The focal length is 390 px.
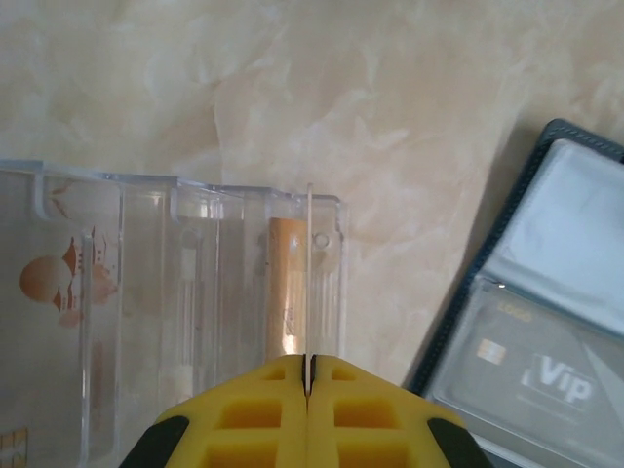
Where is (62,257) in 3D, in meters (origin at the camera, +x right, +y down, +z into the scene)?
(-0.069, 0.006, 0.109)

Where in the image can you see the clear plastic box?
(147, 293)

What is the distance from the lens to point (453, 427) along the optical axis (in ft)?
0.198

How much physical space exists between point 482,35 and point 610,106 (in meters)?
0.068

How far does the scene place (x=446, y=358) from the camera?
17.3cm

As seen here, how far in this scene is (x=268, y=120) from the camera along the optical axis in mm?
185

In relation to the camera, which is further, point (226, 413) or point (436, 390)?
point (436, 390)

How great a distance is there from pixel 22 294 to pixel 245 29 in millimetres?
150

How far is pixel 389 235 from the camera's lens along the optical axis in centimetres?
18.3

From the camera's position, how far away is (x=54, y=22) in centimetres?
19.0

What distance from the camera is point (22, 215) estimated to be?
0.101 meters

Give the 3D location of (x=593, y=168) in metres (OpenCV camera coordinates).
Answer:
(0.120, -0.029, 0.158)

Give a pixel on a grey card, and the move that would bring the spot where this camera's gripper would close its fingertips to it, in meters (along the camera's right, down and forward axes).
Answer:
(531, 366), offset (0.100, 0.023, 0.075)

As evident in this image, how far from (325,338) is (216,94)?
0.130 metres

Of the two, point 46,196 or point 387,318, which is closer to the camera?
point 46,196

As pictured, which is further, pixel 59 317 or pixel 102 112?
pixel 102 112

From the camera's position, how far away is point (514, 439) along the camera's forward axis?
17.0cm

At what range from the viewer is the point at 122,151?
189 millimetres

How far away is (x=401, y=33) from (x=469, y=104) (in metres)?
0.047
